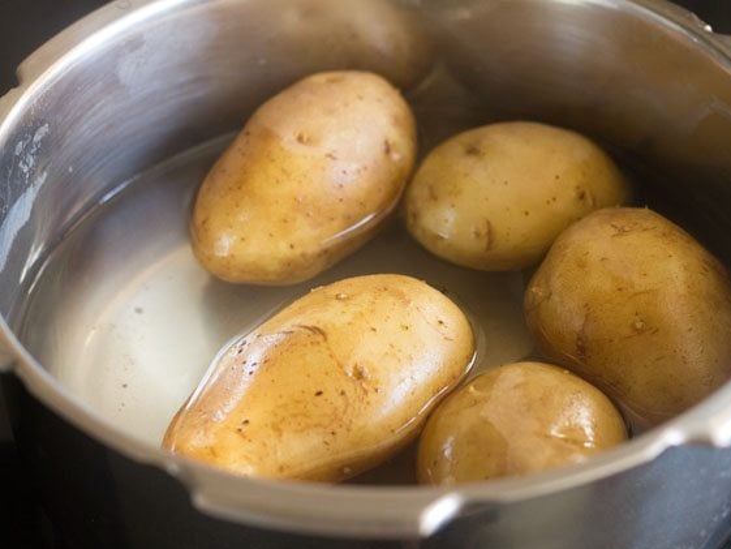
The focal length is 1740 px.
3D distance between the boiled potato at pixel x=327, y=382 and the spot at x=236, y=257 (cm) ... 9.3
depth at the boiled potato at pixel x=327, y=382 (cm) ... 46.5
deeper object, the spot at x=192, y=424 vs the spot at x=153, y=159 ... spot at x=153, y=159
